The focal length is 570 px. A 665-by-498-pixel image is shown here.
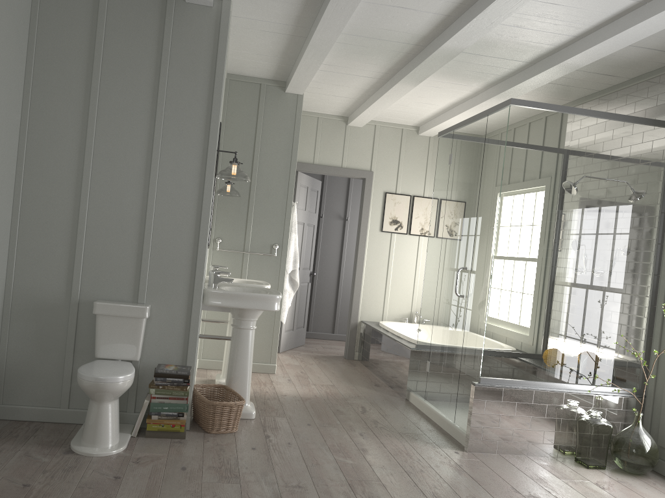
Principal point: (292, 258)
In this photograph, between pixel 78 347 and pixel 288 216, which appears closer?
pixel 78 347

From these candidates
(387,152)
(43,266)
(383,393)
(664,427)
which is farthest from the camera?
(387,152)

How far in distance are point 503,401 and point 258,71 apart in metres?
3.44

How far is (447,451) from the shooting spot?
3767 mm

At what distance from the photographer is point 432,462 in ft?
11.6

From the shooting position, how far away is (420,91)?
5297 mm

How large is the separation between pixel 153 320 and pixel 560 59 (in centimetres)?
326

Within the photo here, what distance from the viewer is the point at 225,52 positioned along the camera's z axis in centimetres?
361

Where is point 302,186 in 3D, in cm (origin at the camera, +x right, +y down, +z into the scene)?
(12, -84, 672)

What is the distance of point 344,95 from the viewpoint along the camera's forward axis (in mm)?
5698

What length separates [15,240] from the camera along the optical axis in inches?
137

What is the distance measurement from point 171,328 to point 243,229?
6.44ft

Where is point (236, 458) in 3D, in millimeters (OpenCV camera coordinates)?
(-318, 1145, 3268)

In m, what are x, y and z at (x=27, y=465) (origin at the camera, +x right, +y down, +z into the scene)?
(-1.34, 1.05, 2.89)

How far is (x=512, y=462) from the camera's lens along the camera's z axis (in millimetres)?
3698

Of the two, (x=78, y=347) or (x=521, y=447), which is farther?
(x=521, y=447)

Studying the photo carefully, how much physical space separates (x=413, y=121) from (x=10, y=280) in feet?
15.1

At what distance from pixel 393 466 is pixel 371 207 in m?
3.74

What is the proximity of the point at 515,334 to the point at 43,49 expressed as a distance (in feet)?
11.5

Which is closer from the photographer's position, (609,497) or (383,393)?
(609,497)

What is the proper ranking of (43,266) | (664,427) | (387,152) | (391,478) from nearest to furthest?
(391,478) → (43,266) → (664,427) → (387,152)

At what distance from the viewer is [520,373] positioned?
3.87 meters

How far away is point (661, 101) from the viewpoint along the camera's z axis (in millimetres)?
4085
